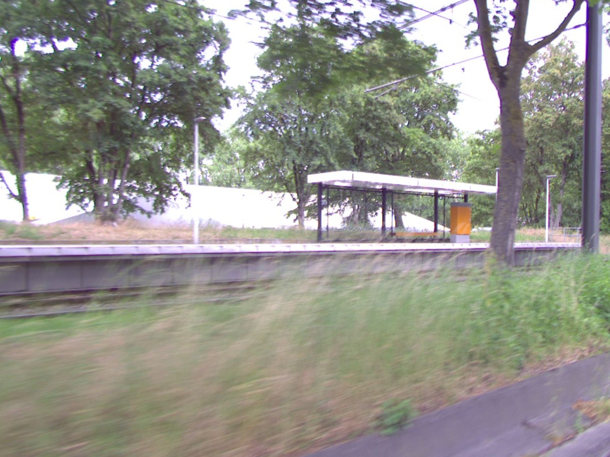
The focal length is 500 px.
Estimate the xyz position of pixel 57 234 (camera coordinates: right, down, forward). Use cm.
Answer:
(-741, 18, 1569)

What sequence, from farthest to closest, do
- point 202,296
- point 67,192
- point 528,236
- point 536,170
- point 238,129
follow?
point 536,170 → point 528,236 → point 67,192 → point 238,129 → point 202,296

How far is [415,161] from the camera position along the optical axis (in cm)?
3137

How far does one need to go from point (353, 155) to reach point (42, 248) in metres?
15.6

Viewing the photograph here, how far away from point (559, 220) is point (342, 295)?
110 feet

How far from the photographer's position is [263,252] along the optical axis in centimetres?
1585

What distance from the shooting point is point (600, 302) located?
5.50 m

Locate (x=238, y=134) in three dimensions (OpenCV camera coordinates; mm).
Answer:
(-2709, -3752, 20997)

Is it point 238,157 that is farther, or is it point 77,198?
point 238,157

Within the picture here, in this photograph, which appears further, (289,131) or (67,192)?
(67,192)

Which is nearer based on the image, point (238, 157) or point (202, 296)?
point (202, 296)

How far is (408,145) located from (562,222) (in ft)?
51.4

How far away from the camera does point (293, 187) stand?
80.0 feet

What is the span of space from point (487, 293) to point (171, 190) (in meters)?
21.7

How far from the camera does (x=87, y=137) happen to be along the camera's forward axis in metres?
17.3

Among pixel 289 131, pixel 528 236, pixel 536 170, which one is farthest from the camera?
pixel 536 170

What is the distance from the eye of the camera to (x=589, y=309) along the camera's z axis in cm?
511

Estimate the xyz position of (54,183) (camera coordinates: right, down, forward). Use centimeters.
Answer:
(-1158, -203, 2435)

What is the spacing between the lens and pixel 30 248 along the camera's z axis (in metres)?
12.2

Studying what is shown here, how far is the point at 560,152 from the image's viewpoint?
3184 centimetres

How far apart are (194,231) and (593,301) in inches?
532

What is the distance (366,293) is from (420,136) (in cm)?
2582

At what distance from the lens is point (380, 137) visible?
24.9 metres
